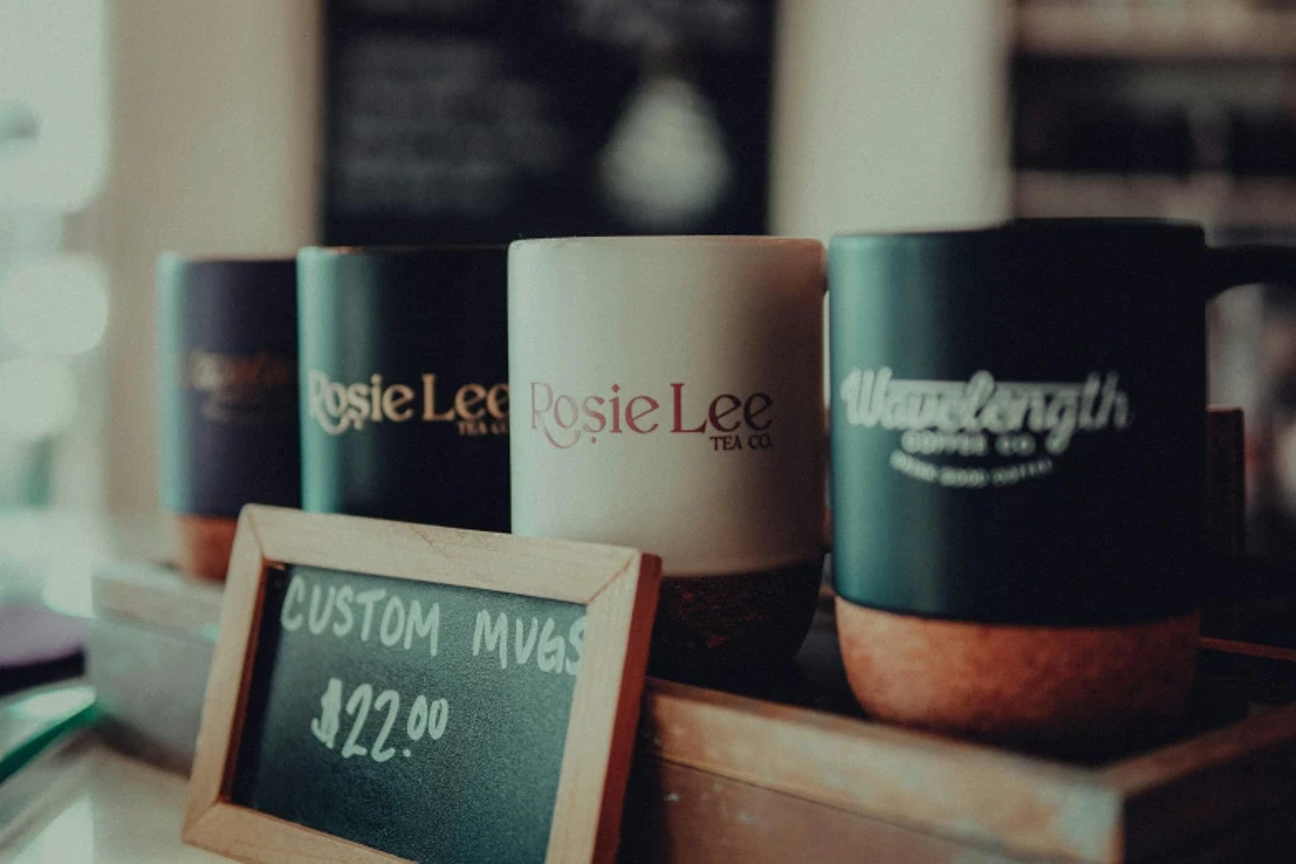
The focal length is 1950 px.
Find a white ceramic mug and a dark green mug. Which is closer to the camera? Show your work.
White ceramic mug: pixel (677, 426), depth ≈ 52.0 cm
Dark green mug: pixel (404, 383), depth ≈ 57.8 cm
Comparison: 52.0 < 57.8
Answer: white ceramic mug
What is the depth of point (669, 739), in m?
0.503
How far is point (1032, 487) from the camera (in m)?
0.457
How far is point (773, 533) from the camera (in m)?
0.535
